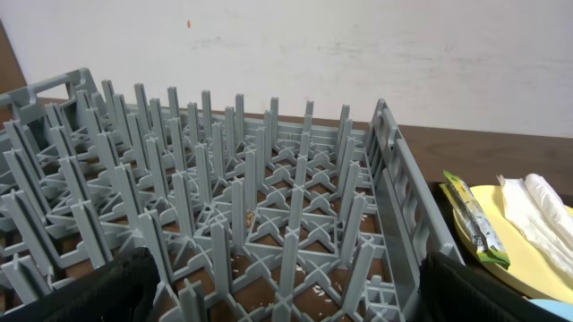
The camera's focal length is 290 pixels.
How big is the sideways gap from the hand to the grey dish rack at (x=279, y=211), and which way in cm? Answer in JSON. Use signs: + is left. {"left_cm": 1.0}
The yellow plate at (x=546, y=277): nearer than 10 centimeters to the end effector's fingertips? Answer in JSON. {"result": false}
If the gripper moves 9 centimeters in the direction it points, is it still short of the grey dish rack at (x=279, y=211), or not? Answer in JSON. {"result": true}
